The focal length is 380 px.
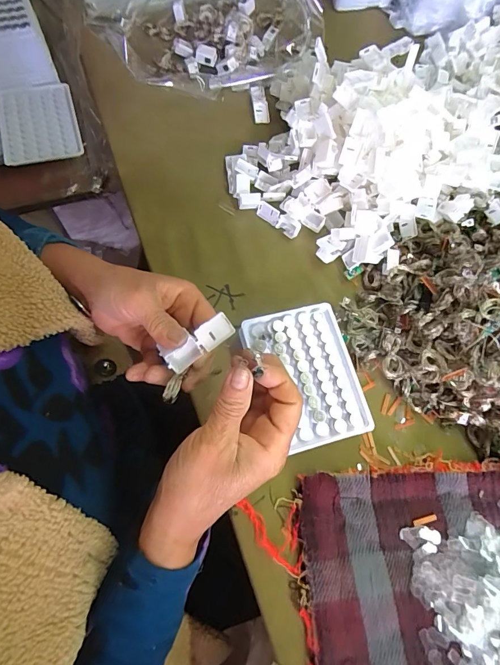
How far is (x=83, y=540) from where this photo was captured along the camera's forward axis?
0.26 metres

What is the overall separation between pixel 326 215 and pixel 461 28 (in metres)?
0.38

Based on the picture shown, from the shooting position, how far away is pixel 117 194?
52.7 centimetres

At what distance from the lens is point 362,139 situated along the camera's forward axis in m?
0.37

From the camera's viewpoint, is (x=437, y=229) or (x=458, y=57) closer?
(x=437, y=229)

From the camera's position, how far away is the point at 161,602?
0.25 metres

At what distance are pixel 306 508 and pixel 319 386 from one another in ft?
0.35

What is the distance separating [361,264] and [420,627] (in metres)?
0.33

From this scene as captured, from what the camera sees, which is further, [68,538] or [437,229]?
[437,229]

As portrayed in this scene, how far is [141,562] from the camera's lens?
0.814 feet

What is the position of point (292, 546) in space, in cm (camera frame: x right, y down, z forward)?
(3.7, 18.4, 33.5)

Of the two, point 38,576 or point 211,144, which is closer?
point 38,576

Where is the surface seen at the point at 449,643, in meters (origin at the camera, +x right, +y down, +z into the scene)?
(0.157, 0.243, 0.306)

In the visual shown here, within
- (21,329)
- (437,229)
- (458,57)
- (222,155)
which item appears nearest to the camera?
(21,329)

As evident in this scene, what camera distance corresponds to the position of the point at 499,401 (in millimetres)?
362

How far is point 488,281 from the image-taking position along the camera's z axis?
34.1cm

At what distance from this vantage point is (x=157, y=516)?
24.9 cm

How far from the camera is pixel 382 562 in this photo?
32.5 centimetres

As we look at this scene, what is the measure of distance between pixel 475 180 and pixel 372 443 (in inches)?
11.78

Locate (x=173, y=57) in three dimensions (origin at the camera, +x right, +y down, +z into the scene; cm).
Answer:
(-10.3, -37.2, 50.1)

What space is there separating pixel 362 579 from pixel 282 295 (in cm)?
26.8

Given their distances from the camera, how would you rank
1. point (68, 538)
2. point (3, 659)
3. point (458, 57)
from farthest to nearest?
1. point (458, 57)
2. point (68, 538)
3. point (3, 659)

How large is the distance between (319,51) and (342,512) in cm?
47.1
